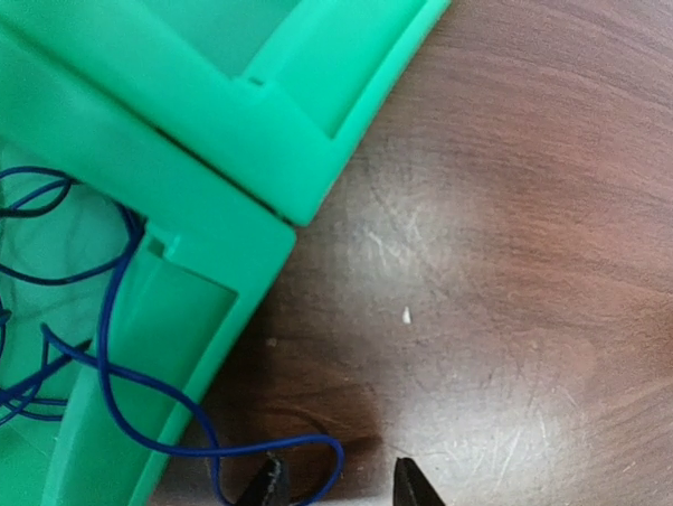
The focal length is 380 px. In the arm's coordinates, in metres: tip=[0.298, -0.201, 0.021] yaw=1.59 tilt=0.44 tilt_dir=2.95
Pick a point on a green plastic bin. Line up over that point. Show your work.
Green plastic bin: at (217, 116)
Spot straight below the gripper: (337, 456)
Error right in the picture: about -0.024 m
Error up in the picture: about 0.076 m
Picture right, in the arm's axes = (cos(yaw), sin(yaw)) = (cos(1.59), sin(1.59)) = (-0.019, 1.000)
Picture up, in the arm's axes = (-sin(yaw), cos(yaw)) = (-1.000, -0.019)
Move = error right * picture right + error up * picture up = -0.024 * (-0.019, 1.000) + 0.076 * (-1.000, -0.019) = (-0.076, -0.025) m
Target = tip + move = (0.298, -0.201) + (-0.076, -0.025) = (0.222, -0.226) m
Length of the move = sqrt((-0.076)^2 + (-0.025)^2) = 0.080 m
Lined up before moving (within 0.02 m)? 0.080 >= 0.02, so no
